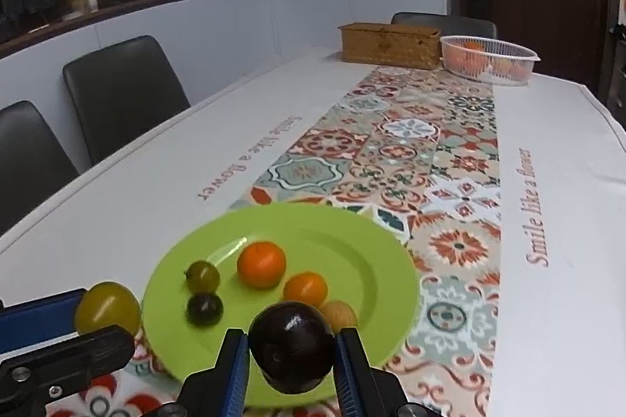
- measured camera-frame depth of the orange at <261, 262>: 305 mm
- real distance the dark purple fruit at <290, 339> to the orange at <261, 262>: 195 mm
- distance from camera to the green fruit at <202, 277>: 308 mm
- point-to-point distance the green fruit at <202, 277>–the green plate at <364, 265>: 134 mm
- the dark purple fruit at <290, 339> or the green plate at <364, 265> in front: the dark purple fruit
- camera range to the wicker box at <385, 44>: 892 mm
